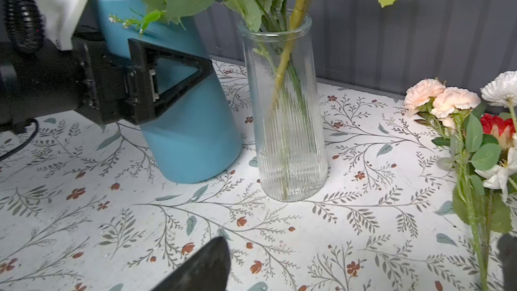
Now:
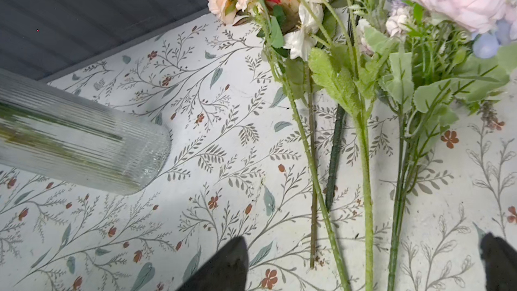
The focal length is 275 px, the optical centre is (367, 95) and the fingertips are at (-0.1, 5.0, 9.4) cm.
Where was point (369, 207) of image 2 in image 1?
out of view
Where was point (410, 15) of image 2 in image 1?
out of view
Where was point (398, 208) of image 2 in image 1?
out of view
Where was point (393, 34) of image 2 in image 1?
out of view
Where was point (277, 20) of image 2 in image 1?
[494, 149]
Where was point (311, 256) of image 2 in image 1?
out of view
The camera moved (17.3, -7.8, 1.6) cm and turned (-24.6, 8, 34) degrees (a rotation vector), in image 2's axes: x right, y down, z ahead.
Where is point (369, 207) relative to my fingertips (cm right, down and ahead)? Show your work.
Same point in image 1: out of view, so can't triangulate
Depth by eye: about 23.2 cm
Right of the camera: about 0.1 cm
Down from the camera: about 8.9 cm
Offset = (right, down, depth) - fingertips = (0.1, 8.9, 23.2) - (-0.1, 5.0, 9.4) = (0.2, 3.9, 13.8) cm
Between the fingers? no
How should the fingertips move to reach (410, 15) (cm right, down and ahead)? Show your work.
Same point in image 1: out of view, so can't triangulate
Depth by eye: about 22.3 cm
Right of the camera: about 3.4 cm
Down from the camera: about -6.1 cm
Offset = (right, down, depth) - fingertips = (3.4, -6.1, 22.3) - (-0.1, 5.0, 9.4) = (3.5, -11.1, 12.9) cm
Between the fingers? no
